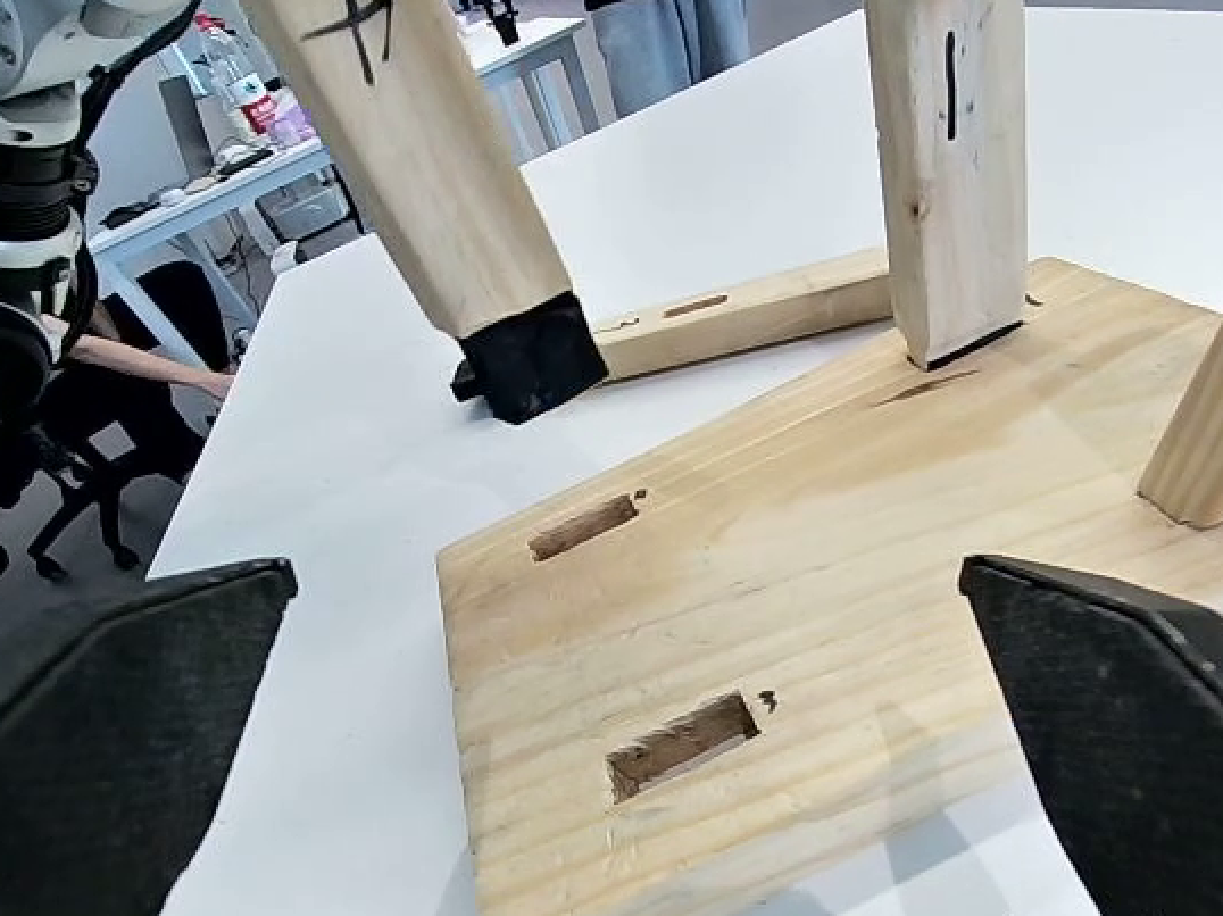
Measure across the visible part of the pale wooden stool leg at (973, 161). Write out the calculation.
Real span: about 4.0 cm
Edge pixels: (881, 165), (1024, 160)
Span in pixels = sqrt((1024 - 881)^2 + (165 - 160)^2) = 143 px
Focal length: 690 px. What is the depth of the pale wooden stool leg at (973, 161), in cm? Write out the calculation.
Depth = focal length * real span / span in pixels = 690 * 4.0 / 143 = 19.3 cm
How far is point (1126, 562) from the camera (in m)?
0.149
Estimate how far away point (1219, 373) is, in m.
0.135
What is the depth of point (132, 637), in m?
0.068
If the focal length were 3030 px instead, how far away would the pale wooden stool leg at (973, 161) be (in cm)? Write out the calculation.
Depth = focal length * real span / span in pixels = 3030 * 4.0 / 143 = 84.8 cm
